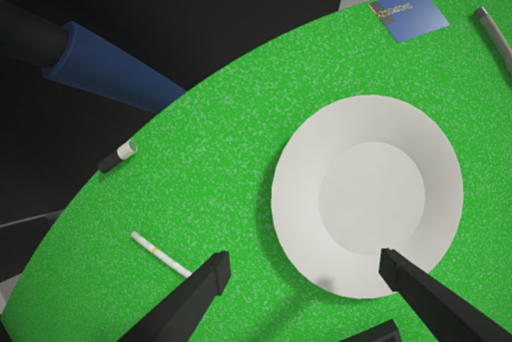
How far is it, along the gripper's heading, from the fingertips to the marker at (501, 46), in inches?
1.6 in
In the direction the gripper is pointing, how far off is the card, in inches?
2.2 in
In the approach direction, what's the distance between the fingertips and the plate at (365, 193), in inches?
1.9 in
